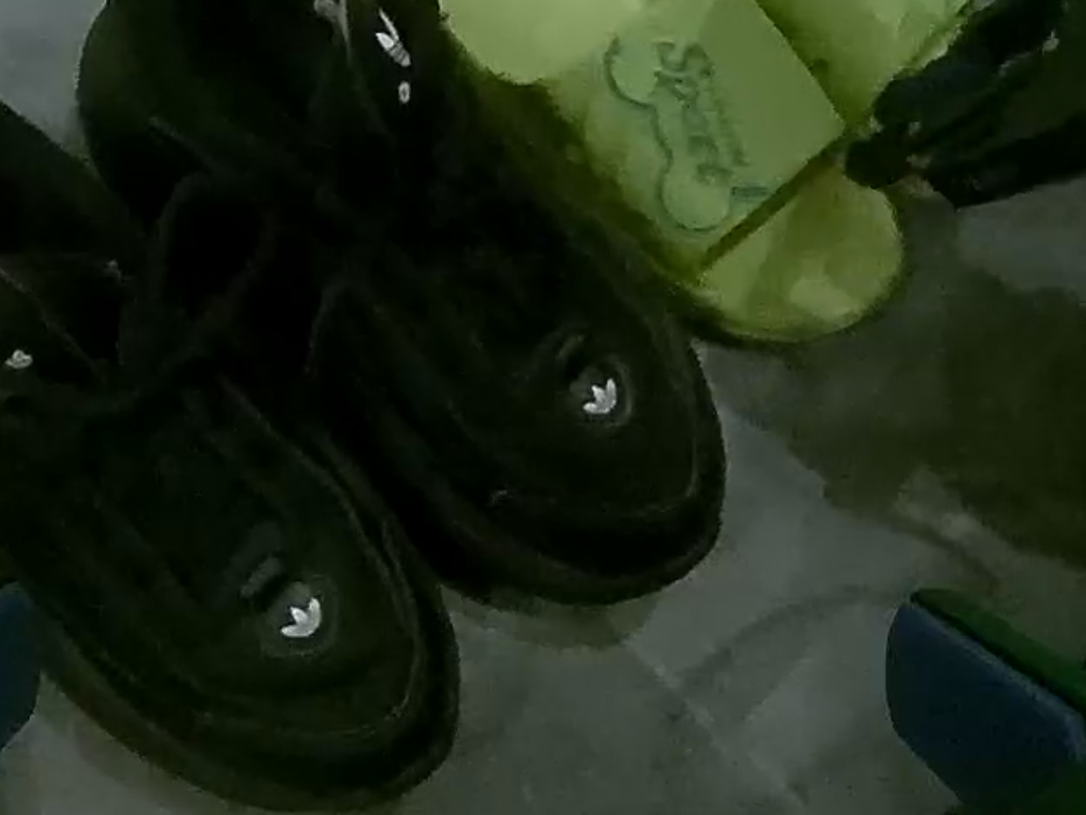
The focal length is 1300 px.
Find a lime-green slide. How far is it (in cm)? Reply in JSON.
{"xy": [648, 82], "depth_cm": 39.0}
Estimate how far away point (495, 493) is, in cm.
34.0
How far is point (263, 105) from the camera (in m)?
0.349
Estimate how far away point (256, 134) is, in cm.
33.8
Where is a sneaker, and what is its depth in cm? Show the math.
Pixel: (493, 366)
Edge pixels: (256, 332), (493, 132)
Size in the image = √((493 - 256)² + (332 - 132)²) = 310 px
True size ≈ 8.6 cm
Depth = focal length · true size / size in the image = 1300 · 8.6 / 310 = 36.1 cm
